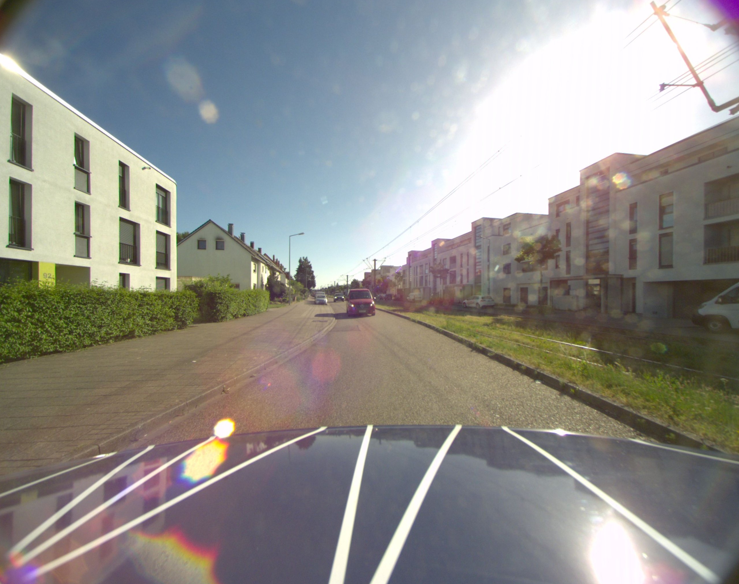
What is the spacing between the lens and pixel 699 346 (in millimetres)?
7885

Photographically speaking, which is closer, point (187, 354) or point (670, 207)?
point (187, 354)

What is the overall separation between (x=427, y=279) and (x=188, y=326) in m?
55.1

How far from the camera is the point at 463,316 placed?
61.7 feet

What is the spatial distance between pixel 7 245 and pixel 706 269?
34108 mm

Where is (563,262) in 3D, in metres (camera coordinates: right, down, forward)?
(19.73, -2.93, 26.53)

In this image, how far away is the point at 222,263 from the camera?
3367 cm

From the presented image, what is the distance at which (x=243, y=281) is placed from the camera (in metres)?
34.1

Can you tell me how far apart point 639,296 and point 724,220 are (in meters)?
6.36

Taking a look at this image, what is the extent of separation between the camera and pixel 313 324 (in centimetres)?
1347

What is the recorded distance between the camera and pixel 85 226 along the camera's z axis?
38.1 ft

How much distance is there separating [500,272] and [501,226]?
268 inches

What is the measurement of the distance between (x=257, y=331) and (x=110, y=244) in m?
9.08

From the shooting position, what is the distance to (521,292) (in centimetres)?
3492

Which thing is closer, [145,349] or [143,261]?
[145,349]

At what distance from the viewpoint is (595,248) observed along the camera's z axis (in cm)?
2447

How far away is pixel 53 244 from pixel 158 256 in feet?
21.2

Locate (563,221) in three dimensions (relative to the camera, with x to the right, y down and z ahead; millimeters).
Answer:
(19733, -7192, 26630)

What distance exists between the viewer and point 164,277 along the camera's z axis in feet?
55.2

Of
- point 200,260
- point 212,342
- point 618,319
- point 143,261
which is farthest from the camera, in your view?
point 200,260

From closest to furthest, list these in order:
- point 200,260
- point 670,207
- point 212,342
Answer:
point 212,342 → point 670,207 → point 200,260

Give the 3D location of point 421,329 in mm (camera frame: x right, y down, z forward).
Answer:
(2317, 1682, 11567)
